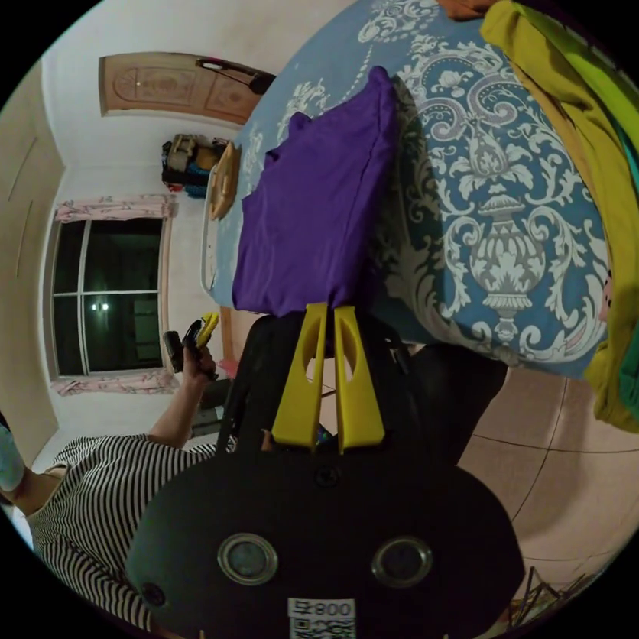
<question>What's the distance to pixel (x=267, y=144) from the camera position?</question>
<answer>About 60.3 centimeters</answer>
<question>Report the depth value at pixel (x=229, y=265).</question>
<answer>About 96.5 centimeters</answer>
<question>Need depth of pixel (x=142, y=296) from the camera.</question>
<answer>About 273.2 centimeters</answer>
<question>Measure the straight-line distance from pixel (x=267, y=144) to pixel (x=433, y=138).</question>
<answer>About 66.9 centimeters</answer>
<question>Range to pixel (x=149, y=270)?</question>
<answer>About 274.2 centimeters</answer>
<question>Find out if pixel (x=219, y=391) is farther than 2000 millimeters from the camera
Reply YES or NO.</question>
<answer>YES</answer>
